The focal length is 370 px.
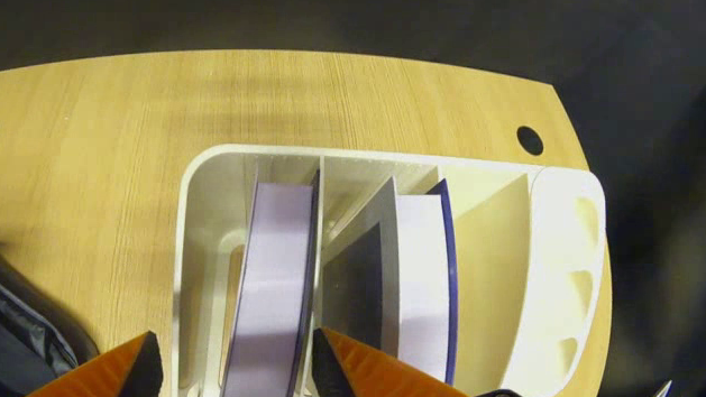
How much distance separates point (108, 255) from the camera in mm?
326

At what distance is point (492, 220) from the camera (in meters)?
0.299

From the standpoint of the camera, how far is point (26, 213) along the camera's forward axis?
0.312 metres

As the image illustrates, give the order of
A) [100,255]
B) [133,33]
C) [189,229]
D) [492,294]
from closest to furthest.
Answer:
[189,229] < [492,294] < [100,255] < [133,33]

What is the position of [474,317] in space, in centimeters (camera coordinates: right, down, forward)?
(11.9, 11.8, 30.2)

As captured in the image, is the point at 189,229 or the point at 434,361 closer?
the point at 434,361

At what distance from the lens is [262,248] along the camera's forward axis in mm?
181

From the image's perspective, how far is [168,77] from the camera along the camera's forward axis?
43.0cm

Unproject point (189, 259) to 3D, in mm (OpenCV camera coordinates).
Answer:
(-107, 48, 219)

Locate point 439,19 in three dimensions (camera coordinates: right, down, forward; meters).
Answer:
(0.139, -0.263, 0.427)

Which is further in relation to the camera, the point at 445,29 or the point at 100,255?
the point at 445,29

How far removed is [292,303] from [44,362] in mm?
327

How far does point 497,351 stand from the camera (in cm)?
25.3

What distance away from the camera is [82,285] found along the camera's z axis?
0.306m

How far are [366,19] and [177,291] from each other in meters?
0.425

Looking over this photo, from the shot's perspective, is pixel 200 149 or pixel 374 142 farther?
pixel 374 142

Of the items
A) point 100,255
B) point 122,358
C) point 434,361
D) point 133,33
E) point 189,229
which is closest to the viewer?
point 122,358

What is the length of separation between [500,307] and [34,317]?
0.453 m

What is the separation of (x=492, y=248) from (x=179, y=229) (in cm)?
24.8

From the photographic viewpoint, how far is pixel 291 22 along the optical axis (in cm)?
42.1

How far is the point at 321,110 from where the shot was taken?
0.460 metres

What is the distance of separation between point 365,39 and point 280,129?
7.89 inches

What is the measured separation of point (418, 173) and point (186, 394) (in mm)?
261
